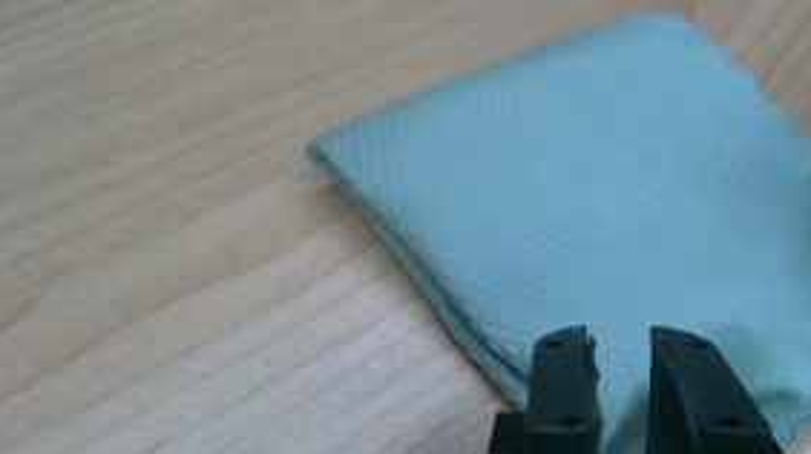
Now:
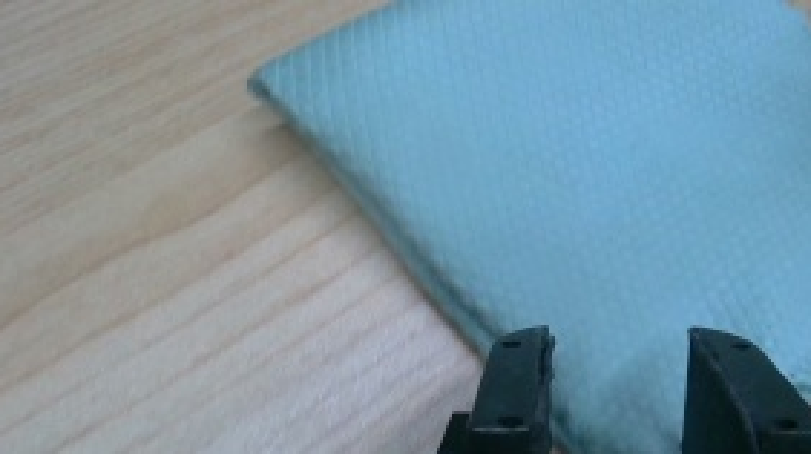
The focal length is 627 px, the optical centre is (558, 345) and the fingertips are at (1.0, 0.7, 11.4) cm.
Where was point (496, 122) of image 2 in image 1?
[518, 194]
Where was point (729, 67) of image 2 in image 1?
[720, 154]
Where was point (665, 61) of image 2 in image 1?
[666, 146]
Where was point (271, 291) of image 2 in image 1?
[319, 332]
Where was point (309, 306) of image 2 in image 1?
[352, 346]
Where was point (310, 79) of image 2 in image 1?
[364, 150]
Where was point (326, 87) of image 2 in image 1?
[378, 158]
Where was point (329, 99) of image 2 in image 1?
[380, 168]
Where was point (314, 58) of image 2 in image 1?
[368, 133]
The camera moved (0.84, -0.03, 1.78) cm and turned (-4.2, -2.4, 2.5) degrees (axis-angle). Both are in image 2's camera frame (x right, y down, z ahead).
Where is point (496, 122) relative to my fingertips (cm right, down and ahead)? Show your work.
In image 1: (518, 194)
Lens distortion: small
With the camera's turn undone = (518, 194) rotated by (4.2, 2.4, -2.5) degrees = (536, 146)
Disparity in x = 536 − 496 = 40 px
Pixels from centre = 536 − 558 = -22 px
Depth = (focal length × move right − pixels from centre × move ahead) ÷ disparity = (627 × 0.84 − (-22) × 1.78) ÷ 40 = (526.68 − (-39.16)) ÷ 40 = 565.84 ÷ 40 = 14.1 cm
Right of the camera = (x − centre x) × depth ÷ focal length = (496 − 558) × 14.1 ÷ 627 = -1.4 cm
Down from the camera = (y − centre y) × depth ÷ focal length = (122 − 345) × 14.1 ÷ 627 = -5.0 cm
Offset = (right, down, depth) − fingertips = (-1.4, -5.0, 14.1) − (1.0, 0.7, 11.4) = (-2.4, -5.7, 2.7) cm
Is that point where the fingertips would close? no
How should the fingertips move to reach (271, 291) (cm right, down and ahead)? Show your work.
In image 1: (319, 332)
Lens distortion: small
With the camera's turn undone = (319, 332) rotated by (4.2, 2.4, -2.5) degrees = (347, 296)
Disparity in x = 347 − 271 = 76 px
Pixels from centre = 347 − 558 = -211 px
Depth = (focal length × move right − pixels from centre × move ahead) ÷ disparity = (627 × 0.84 − (-211) × 1.78) ÷ 76 = (526.68 − (-375.58)) ÷ 76 = 902.26 ÷ 76 = 11.9 cm
Right of the camera = (x − centre x) × depth ÷ focal length = (271 − 558) × 11.9 ÷ 627 = -5.4 cm
Down from the camera = (y − centre y) × depth ÷ focal length = (291 − 345) × 11.9 ÷ 627 = -1.0 cm
Offset = (right, down, depth) − fingertips = (-5.4, -1.0, 11.9) − (1.0, 0.7, 11.4) = (-6.4, -1.7, 0.5) cm
Is that point where the fingertips would close? no
